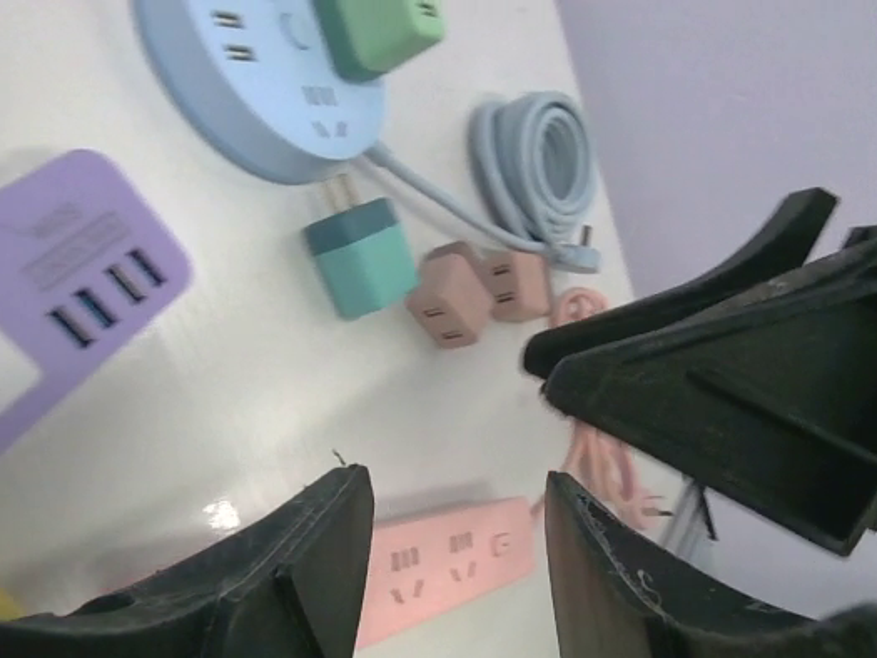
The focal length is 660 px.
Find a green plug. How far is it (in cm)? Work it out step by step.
Position in the image: (376, 30)
Opposite edges: (326, 41), (440, 41)
Span in the image = 440 − 326 = 114 px
True span ≈ 5.0 cm
Distance from the camera = focal length × true span / span in the image = 660 × 5.0 / 114 = 28.9 cm
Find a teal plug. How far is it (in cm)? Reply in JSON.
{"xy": [359, 254], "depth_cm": 28.9}
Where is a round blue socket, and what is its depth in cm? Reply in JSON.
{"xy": [259, 86], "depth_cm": 24.7}
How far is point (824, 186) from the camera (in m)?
0.597
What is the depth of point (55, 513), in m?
0.194
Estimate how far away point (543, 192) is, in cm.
42.9
